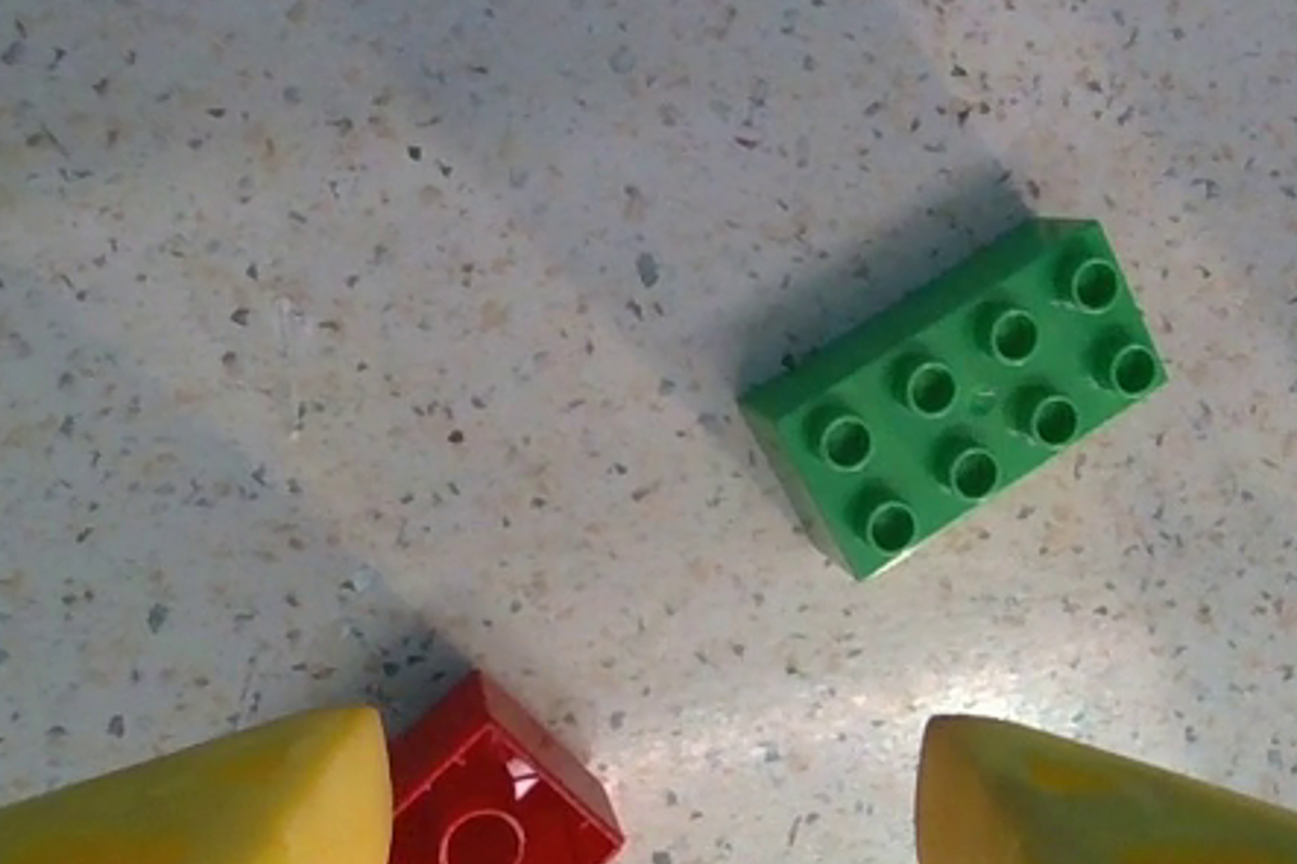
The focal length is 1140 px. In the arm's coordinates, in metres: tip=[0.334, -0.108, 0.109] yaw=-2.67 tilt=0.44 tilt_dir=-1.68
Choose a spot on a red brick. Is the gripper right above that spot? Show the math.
Red brick: at (466, 856)
Spot straight below the gripper: (505, 503)
Error right in the image ≈ -0.010 m
Error up in the image ≈ -0.050 m
Image right, in the arm's axes = (cos(yaw), sin(yaw)) = (cos(-2.67), sin(-2.67)) = (-0.891, -0.454)
Image up, in the arm's axes = (-sin(yaw), cos(yaw)) = (0.454, -0.891)
Move = error right × image right + error up × image up = -0.010 × (-0.891, -0.454) + (-0.050) × (0.454, -0.891) = (-0.014, 0.049) m
New position = tip + move = (0.334, -0.108) + (-0.014, 0.049) = (0.320, -0.059) m
Length of the move = √((-0.014)² + 0.049²) = 0.051 m
Lined up (within 0.02 m)? 0.051 ≥ 0.02, so no
